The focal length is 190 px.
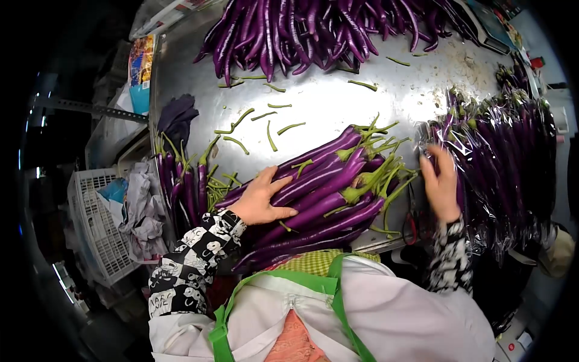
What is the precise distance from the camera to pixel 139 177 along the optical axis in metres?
0.535

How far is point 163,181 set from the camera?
1.693 feet

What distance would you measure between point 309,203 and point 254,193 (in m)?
0.112

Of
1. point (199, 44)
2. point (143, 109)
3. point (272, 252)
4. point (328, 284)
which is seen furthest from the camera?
point (143, 109)

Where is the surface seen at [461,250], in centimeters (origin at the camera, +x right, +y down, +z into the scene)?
(32.0, 13.9, 24.1)

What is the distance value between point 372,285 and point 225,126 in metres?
0.514

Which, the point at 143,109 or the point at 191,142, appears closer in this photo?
the point at 191,142

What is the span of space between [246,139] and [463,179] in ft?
1.927

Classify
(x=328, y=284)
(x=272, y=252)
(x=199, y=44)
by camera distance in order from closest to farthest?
(x=328, y=284) < (x=272, y=252) < (x=199, y=44)

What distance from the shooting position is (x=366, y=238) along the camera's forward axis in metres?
0.477

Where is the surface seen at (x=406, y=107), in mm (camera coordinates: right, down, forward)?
(300, -209, 433)

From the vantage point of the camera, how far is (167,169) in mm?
504

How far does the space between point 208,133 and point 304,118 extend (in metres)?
0.296

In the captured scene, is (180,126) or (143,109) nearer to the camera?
(180,126)

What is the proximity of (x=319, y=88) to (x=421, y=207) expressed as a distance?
435mm

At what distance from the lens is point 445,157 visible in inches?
10.82

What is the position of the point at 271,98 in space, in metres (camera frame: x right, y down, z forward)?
(-0.077, -0.224, 0.468)

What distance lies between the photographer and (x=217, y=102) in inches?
19.27

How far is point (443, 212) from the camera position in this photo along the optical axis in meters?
0.262

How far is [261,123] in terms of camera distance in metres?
0.479

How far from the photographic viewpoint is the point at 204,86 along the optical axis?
0.485m

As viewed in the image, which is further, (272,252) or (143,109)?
(143,109)

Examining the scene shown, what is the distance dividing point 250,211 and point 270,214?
39 millimetres
